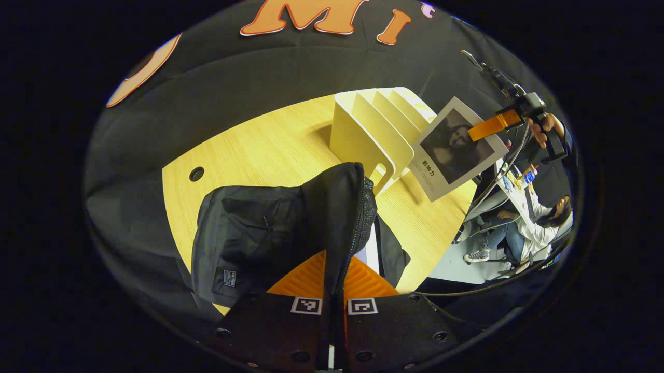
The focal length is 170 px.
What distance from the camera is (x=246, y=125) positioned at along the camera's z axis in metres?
0.516

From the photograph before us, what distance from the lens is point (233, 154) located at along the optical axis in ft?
1.474

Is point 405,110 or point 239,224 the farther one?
point 405,110

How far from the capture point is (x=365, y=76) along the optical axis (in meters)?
0.606

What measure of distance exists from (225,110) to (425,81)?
3.125 feet

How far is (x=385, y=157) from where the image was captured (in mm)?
312

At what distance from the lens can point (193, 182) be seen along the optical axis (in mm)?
385

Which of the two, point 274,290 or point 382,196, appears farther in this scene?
point 382,196

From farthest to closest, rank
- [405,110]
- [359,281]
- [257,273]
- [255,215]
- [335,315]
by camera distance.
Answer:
[405,110]
[255,215]
[257,273]
[359,281]
[335,315]

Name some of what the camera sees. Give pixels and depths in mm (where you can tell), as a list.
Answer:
- black schoolbag [259,228]: 316 mm
- cream bookshelf [371,132]
- seated person [524,233]

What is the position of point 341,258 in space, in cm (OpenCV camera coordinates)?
(0.8, 5.4, 10.7)

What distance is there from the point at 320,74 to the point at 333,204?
63.7cm

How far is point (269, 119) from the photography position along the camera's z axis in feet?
1.760

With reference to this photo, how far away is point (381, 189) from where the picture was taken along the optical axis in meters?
0.389

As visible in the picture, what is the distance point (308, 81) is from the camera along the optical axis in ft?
1.647

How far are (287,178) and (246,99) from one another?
0.355m

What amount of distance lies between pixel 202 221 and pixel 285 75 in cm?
55.8

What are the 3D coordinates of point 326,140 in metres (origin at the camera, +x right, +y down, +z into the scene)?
(-0.011, -0.181, 0.510)
